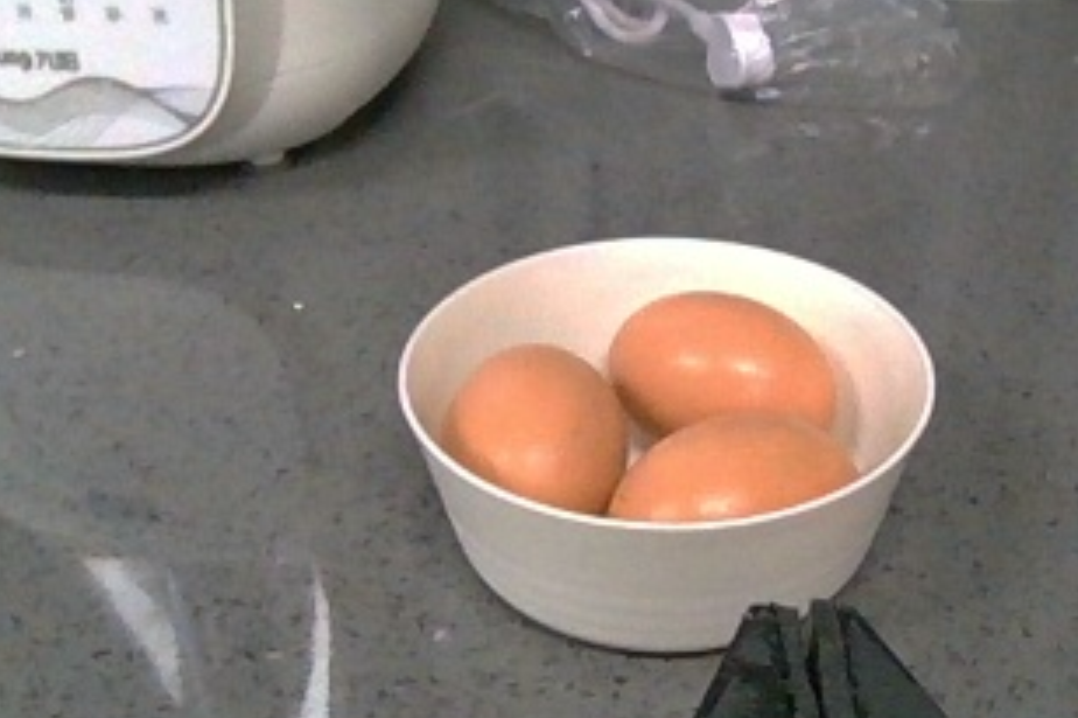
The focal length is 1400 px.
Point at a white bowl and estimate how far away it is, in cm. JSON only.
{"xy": [638, 586], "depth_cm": 27.8}
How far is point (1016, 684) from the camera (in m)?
0.296
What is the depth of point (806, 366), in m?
0.336
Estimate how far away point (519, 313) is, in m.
0.347
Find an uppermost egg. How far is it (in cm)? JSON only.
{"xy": [694, 351], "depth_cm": 33.7}
